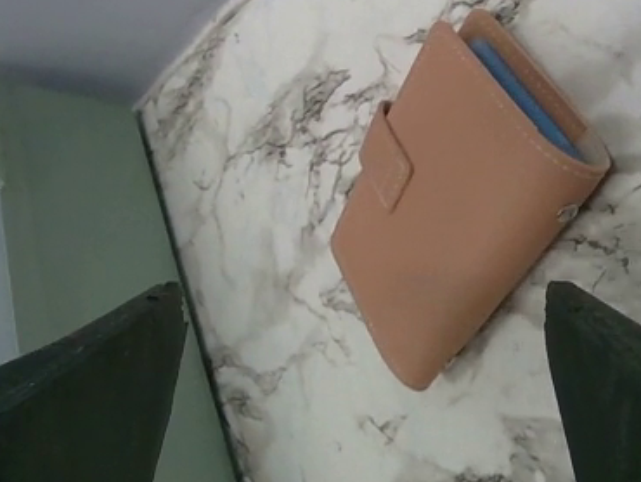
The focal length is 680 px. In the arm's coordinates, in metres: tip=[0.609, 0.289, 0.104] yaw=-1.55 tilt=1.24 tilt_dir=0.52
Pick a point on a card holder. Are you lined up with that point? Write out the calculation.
Card holder: at (465, 193)
Going straight down, the gripper lands at: (589, 294)
Offset right in the image ~ -0.026 m
Offset up in the image ~ 0.032 m
Image right, in the arm's axes = (cos(yaw), sin(yaw)) = (cos(-1.55), sin(-1.55)) = (0.021, -1.000)
Image up, in the arm's axes = (-sin(yaw), cos(yaw)) = (1.000, 0.021)
Move = offset right * image right + offset up * image up = -0.026 * (0.021, -1.000) + 0.032 * (1.000, 0.021) = (0.031, 0.027) m
New position = tip + move = (0.609, 0.289) + (0.031, 0.027) = (0.640, 0.316) m
Distance to move = sqrt(0.031**2 + 0.027**2) = 0.041 m
Lined up (within 0.02 m)? 0.041 >= 0.02, so no
